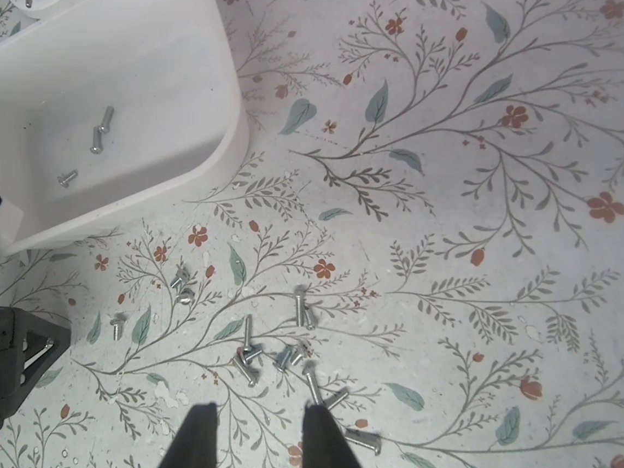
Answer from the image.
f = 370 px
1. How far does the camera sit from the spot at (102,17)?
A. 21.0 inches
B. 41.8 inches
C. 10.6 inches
C
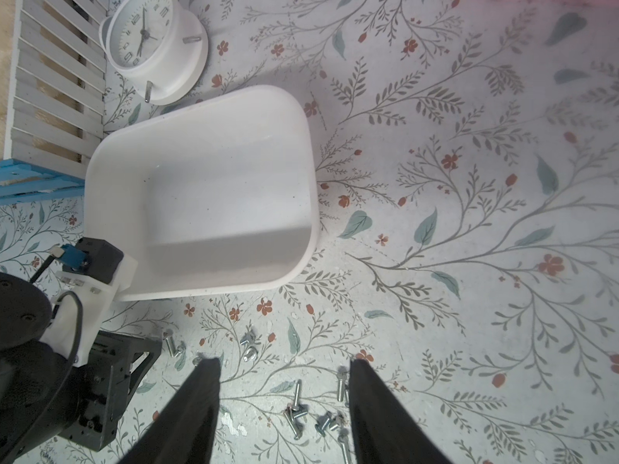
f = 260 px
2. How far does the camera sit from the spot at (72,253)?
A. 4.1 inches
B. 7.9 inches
B
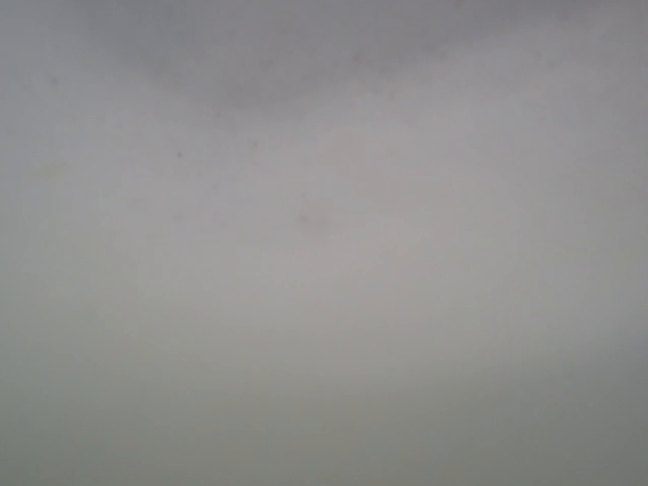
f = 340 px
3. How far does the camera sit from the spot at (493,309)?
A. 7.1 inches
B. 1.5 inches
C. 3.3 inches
C
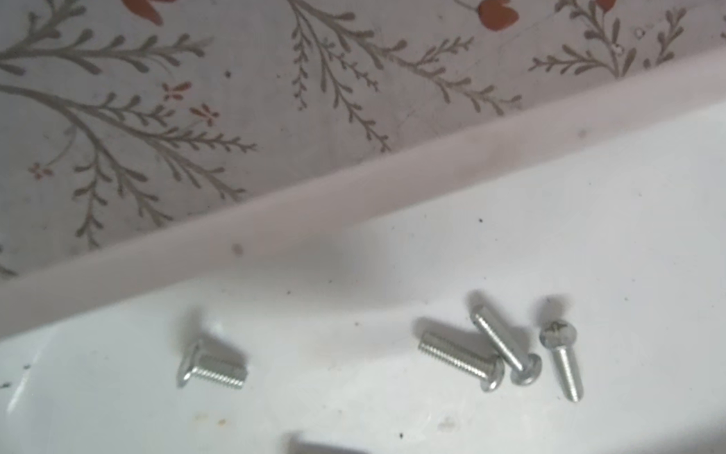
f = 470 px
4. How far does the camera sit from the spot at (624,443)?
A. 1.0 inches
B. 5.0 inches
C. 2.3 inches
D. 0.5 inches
B
